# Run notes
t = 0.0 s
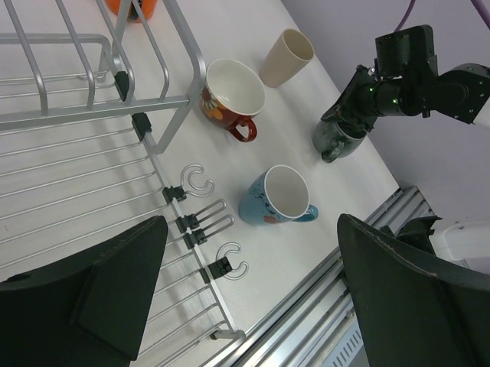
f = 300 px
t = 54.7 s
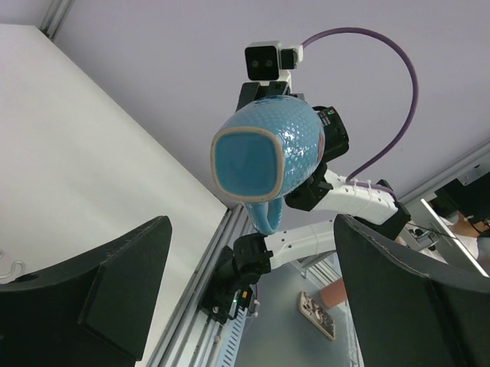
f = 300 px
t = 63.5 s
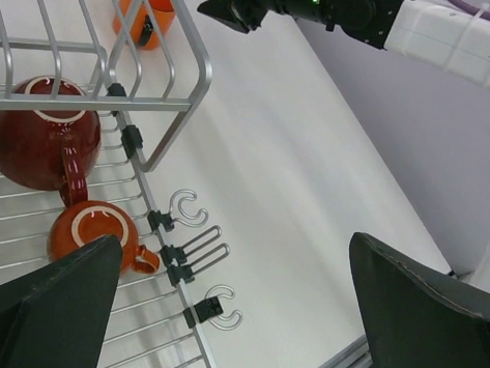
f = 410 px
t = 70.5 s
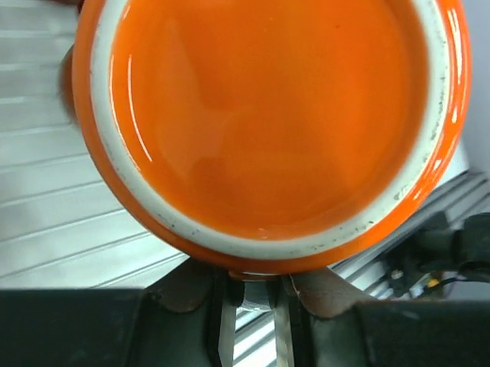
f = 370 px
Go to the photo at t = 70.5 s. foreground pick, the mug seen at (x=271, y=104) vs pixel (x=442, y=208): the mug seen at (x=271, y=104)
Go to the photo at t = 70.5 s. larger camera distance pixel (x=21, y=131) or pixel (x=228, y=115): pixel (x=21, y=131)
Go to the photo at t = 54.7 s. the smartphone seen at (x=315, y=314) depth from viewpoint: 84 centimetres
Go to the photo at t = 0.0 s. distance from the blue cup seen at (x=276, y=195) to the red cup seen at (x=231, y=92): 21 centimetres
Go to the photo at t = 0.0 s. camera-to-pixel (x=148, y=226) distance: 13 centimetres
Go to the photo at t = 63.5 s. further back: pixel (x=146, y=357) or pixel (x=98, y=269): pixel (x=146, y=357)
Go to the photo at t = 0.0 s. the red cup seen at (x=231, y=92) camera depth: 55 centimetres
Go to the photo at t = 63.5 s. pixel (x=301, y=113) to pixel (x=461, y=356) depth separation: 72 centimetres
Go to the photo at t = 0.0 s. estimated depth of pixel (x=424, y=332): 7 centimetres
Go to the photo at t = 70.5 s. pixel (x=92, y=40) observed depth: 7 centimetres
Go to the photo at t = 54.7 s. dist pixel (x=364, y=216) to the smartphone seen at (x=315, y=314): 43 centimetres
